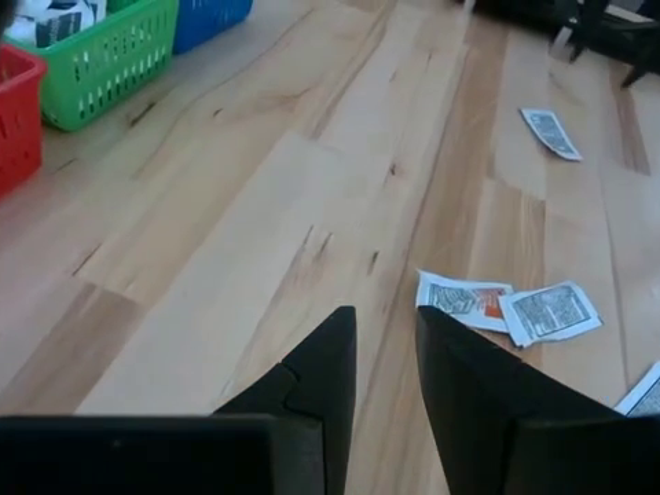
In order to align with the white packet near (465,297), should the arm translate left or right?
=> right
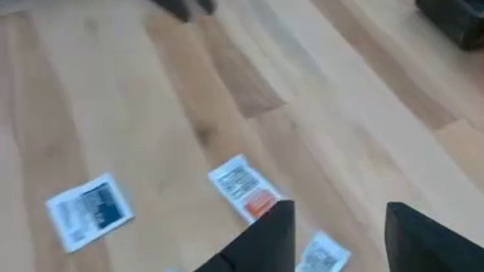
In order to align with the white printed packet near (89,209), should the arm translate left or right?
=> left
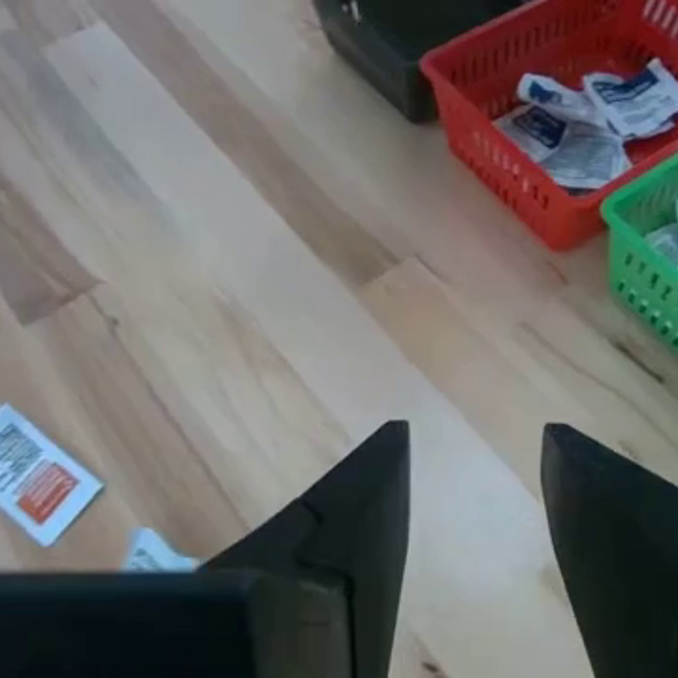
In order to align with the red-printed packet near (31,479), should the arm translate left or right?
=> left
